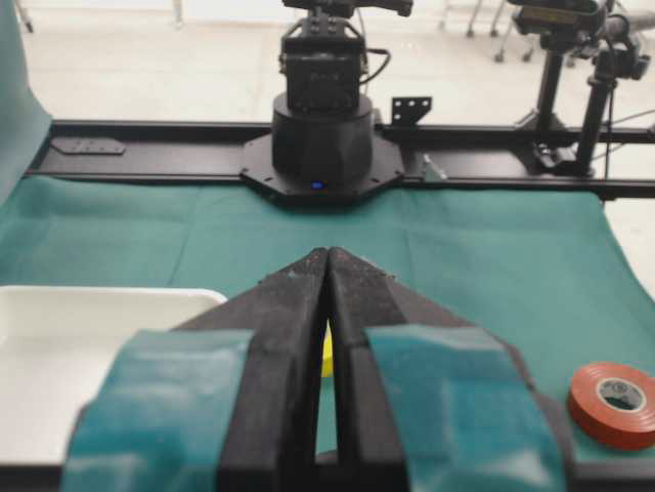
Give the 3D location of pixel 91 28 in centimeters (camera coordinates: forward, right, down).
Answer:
(443.9, -155.6, -145.3)

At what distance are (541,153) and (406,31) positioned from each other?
12.346 ft

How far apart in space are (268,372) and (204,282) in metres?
0.56

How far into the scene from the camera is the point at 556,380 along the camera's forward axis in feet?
1.76

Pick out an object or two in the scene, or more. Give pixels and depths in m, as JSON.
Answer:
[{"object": "orange tape", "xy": [614, 403], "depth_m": 0.508}]

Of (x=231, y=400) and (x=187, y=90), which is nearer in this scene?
(x=231, y=400)

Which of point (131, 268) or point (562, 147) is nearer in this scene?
point (131, 268)

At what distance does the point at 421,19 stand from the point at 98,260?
4.04 meters

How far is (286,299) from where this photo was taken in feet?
0.40

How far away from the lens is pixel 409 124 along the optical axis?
3.168ft

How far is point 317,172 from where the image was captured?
0.77 m

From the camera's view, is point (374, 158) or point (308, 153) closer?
point (308, 153)

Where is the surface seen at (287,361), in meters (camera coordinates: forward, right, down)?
(0.093, -0.005, 0.017)

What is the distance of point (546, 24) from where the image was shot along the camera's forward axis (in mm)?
758

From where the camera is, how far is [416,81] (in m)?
3.56

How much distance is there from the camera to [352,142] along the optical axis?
772 millimetres

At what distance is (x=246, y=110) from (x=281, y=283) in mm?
3120

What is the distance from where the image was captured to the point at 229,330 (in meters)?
0.10
